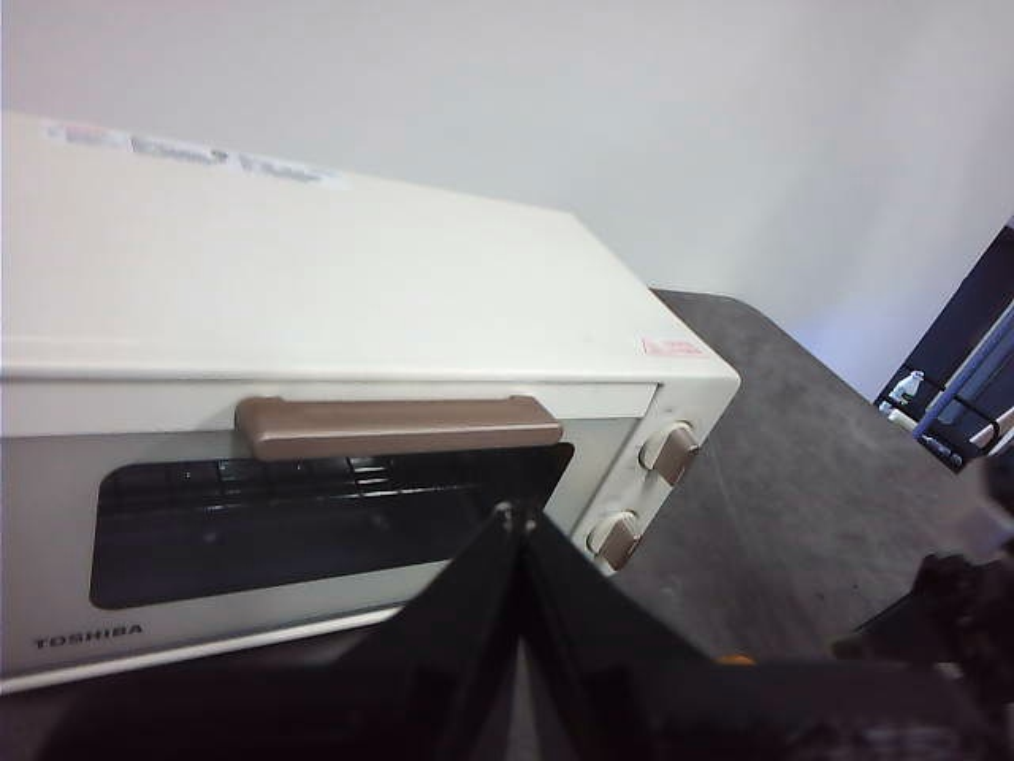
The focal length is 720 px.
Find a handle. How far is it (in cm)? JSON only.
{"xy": [282, 428], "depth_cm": 24.9}
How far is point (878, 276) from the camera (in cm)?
126.8
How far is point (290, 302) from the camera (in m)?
0.30
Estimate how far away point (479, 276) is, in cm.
38.6
